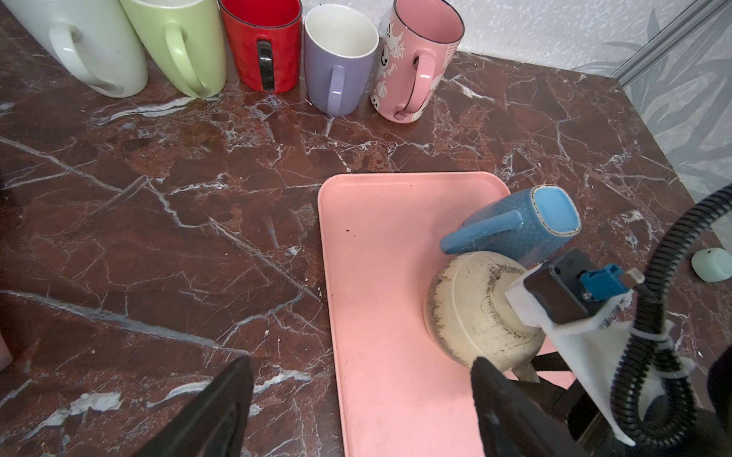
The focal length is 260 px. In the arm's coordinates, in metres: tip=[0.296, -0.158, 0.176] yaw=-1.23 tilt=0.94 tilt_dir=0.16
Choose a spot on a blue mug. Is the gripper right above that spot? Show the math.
Blue mug: at (527, 225)
Spot straight below the gripper: (319, 366)
Gap right in the image ≈ 0.170 m
Gap up in the image ≈ 0.106 m
Image right, in the arm's axes = (cos(yaw), sin(yaw)) = (cos(-1.23), sin(-1.23)) = (0.334, -0.942)
Image up, in the arm's axes = (-sin(yaw), cos(yaw)) = (0.942, 0.334)
Move = gap right × image right + gap up × image up = 0.170 × (0.334, -0.942) + 0.106 × (0.942, 0.334) = (0.157, -0.125) m
New position = tip + move = (0.296, -0.158) + (0.157, -0.125) = (0.453, -0.283) m
Length of the move = √(0.157² + (-0.125)²) = 0.201 m
Lined up (within 0.02 m)? 0.201 ≥ 0.02, so no
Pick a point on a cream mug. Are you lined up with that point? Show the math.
Cream mug: at (475, 309)
Spot straight below the gripper: (319, 366)
Gap right in the image ≈ 0.113 m
Gap up in the image ≈ 0.038 m
Image right, in the arm's axes = (cos(yaw), sin(yaw)) = (cos(-1.23), sin(-1.23)) = (0.334, -0.942)
Image up, in the arm's axes = (-sin(yaw), cos(yaw)) = (0.942, 0.334)
Move = gap right × image right + gap up × image up = 0.113 × (0.334, -0.942) + 0.038 × (0.942, 0.334) = (0.074, -0.094) m
New position = tip + move = (0.296, -0.158) + (0.074, -0.094) = (0.370, -0.252) m
Length of the move = √(0.074² + (-0.094)²) = 0.120 m
Lined up (within 0.02 m)? 0.120 ≥ 0.02, so no
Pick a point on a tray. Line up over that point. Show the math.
Tray: at (376, 244)
Spot straight below the gripper: (319, 366)
Gap right in the image ≈ 0.056 m
Gap up in the image ≈ 0.117 m
Image right, in the arm's axes = (cos(yaw), sin(yaw)) = (cos(-1.23), sin(-1.23)) = (0.334, -0.942)
Image up, in the arm's axes = (-sin(yaw), cos(yaw)) = (0.942, 0.334)
Move = gap right × image right + gap up × image up = 0.056 × (0.334, -0.942) + 0.117 × (0.942, 0.334) = (0.129, -0.014) m
New position = tip + move = (0.296, -0.158) + (0.129, -0.014) = (0.425, -0.172) m
Length of the move = √(0.129² + (-0.014)²) = 0.130 m
Lined up before the move (within 0.02 m)? 0.130 ≥ 0.02, so no
